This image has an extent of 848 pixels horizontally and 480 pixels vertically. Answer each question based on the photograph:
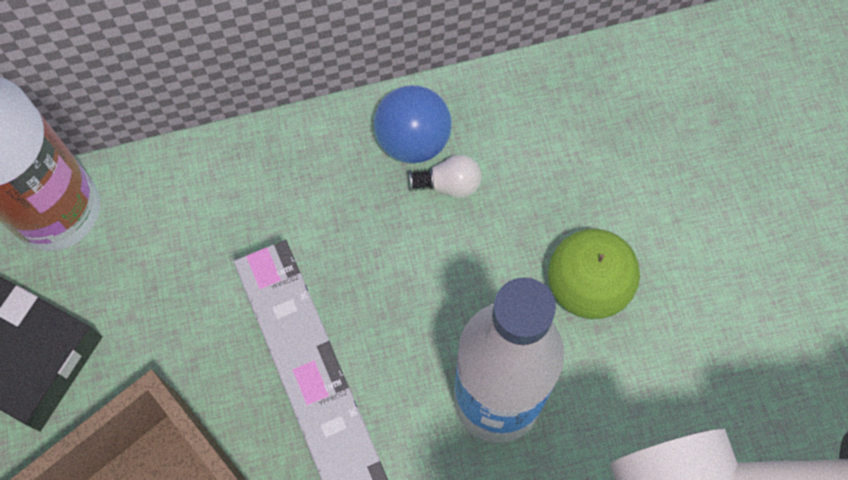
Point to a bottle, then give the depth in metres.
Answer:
[508,362], 0.558 metres

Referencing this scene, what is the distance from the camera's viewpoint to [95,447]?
0.67 metres

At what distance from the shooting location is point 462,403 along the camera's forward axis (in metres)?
0.67

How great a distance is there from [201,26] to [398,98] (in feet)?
1.21

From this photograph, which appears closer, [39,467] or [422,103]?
[39,467]

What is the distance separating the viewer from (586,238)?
713 mm

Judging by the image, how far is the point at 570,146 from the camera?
0.79 metres

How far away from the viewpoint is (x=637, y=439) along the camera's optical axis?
28.36 inches

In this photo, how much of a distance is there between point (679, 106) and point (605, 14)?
0.46m

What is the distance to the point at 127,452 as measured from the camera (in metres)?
0.72

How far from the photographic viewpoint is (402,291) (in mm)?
757

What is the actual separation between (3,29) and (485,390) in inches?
24.54

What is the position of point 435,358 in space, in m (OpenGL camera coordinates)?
(0.008, -0.083, -0.740)

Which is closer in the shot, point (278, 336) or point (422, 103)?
point (278, 336)

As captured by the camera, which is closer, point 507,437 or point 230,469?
point 230,469

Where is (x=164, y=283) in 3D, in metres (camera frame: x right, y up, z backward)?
(-0.186, -0.031, -0.760)

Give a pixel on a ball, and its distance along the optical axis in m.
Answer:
[412,124], 0.742 m

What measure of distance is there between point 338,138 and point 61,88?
1.376 feet

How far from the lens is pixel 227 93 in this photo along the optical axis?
1172 mm
